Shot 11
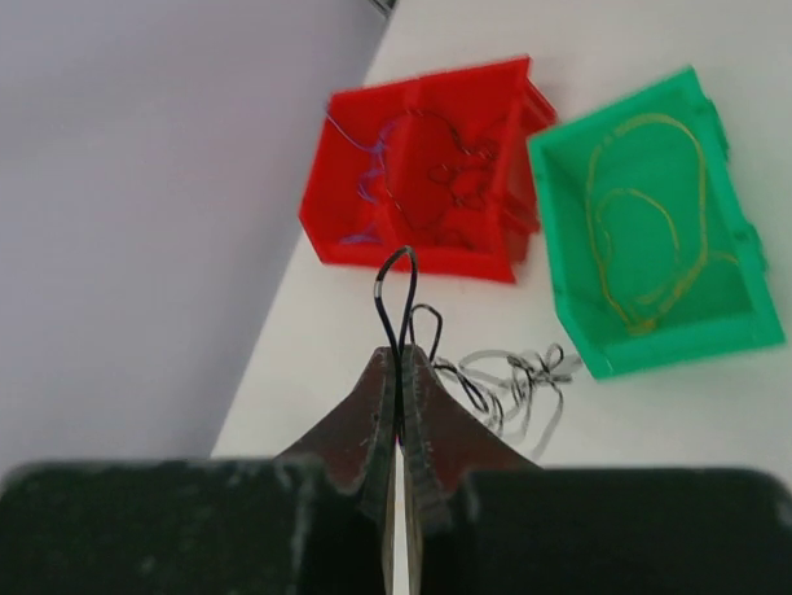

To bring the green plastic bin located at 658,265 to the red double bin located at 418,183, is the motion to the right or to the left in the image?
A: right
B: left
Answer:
B
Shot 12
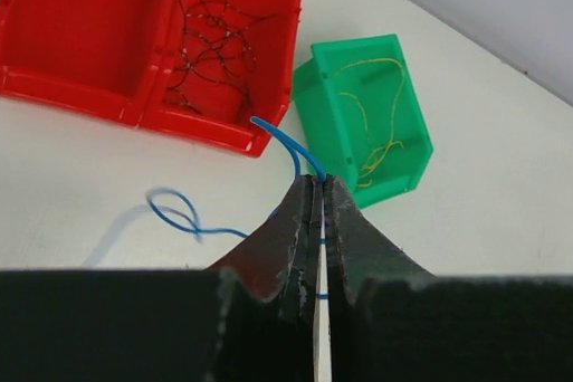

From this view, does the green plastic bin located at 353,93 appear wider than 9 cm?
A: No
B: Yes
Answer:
B
